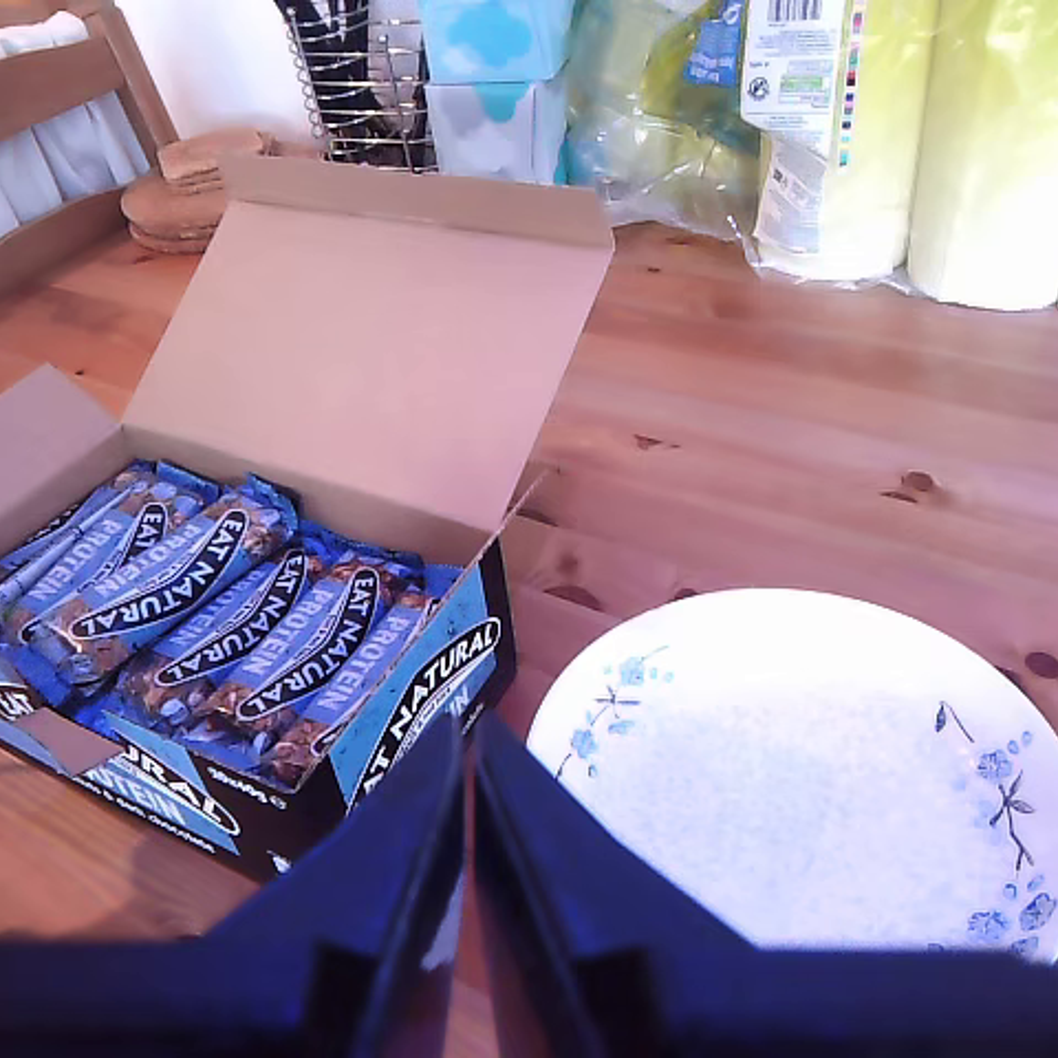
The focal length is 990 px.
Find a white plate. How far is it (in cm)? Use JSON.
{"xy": [805, 754], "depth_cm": 40.8}
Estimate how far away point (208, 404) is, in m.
0.51
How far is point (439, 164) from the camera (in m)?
0.83
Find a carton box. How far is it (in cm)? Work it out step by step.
Position in the image: (364, 351)
Opposite edges: (9, 747), (603, 220)
Size in pixels = √((603 - 9)² + (747 - 220)²) = 794 px
True size ≈ 35.7 cm
Depth = focal length × true size / size in pixels = 990 × 35.7 / 794 = 44.5 cm
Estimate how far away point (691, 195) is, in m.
0.75
